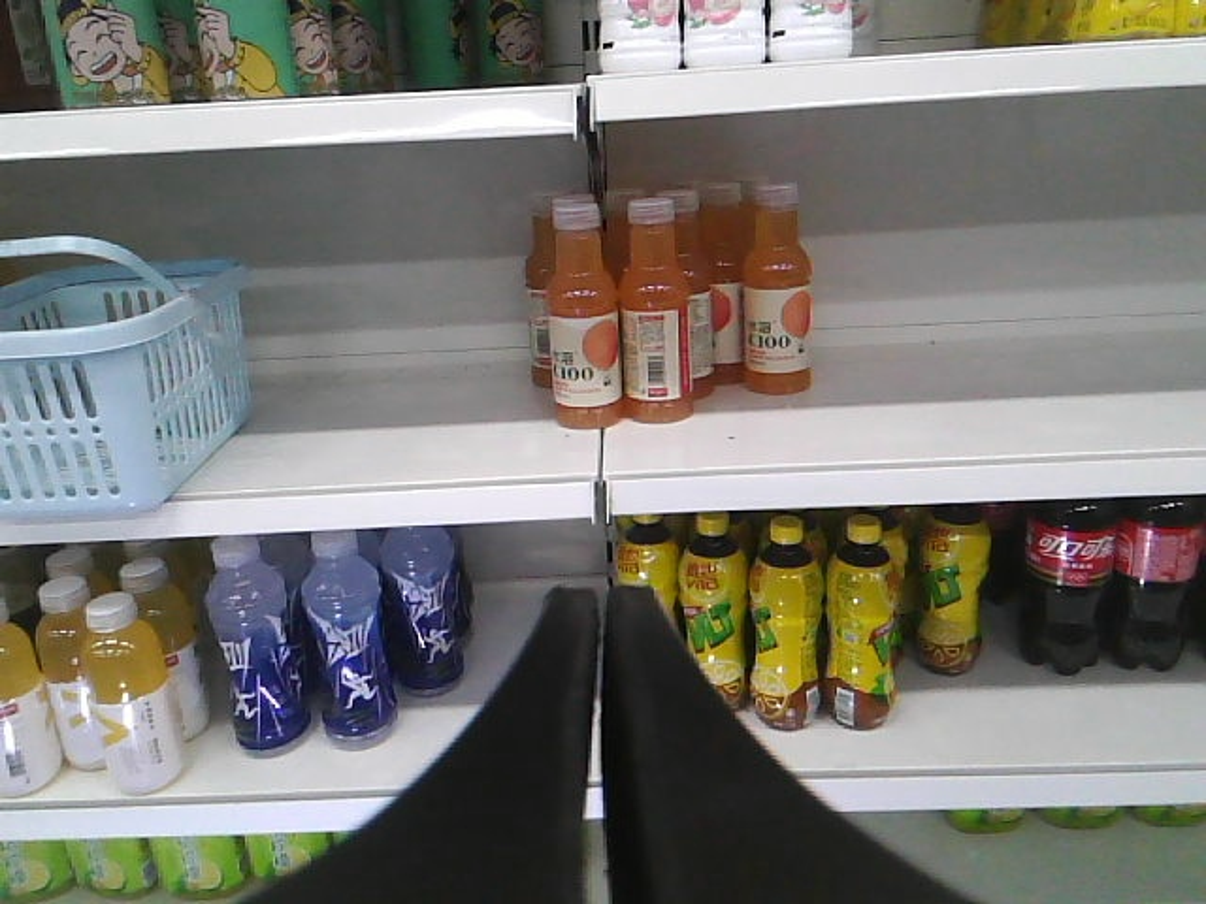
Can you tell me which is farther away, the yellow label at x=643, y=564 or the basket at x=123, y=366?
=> yellow label
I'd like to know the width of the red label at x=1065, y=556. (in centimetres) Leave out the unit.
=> 5.3
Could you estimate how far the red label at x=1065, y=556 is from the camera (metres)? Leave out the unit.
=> 0.904
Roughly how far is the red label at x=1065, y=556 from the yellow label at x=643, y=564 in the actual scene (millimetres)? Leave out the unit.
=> 406
